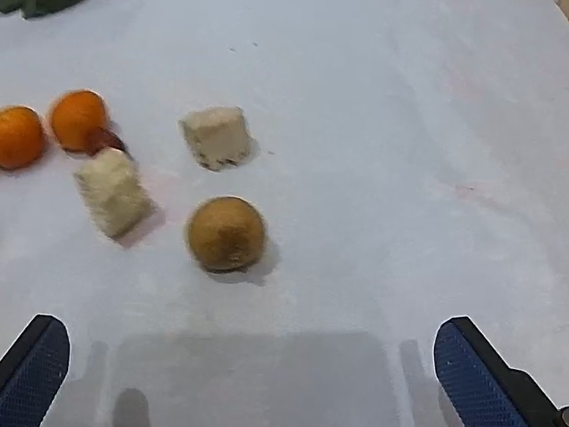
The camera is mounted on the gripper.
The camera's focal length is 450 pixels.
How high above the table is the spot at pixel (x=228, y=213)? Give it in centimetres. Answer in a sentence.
Its height is 2.3 centimetres.

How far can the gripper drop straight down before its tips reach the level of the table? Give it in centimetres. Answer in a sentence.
The drop is 2.2 centimetres.

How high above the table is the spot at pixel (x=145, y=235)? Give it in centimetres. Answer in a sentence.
Its height is 0.0 centimetres.

